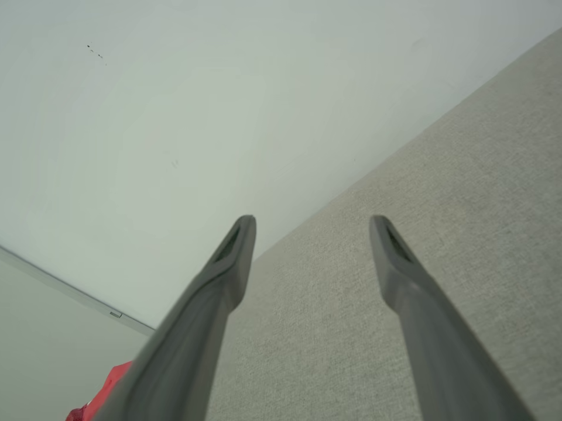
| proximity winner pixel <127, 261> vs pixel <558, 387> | Pixel <558, 387> |
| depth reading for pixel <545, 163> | 21 centimeters |
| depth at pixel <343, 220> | 40 centimeters |
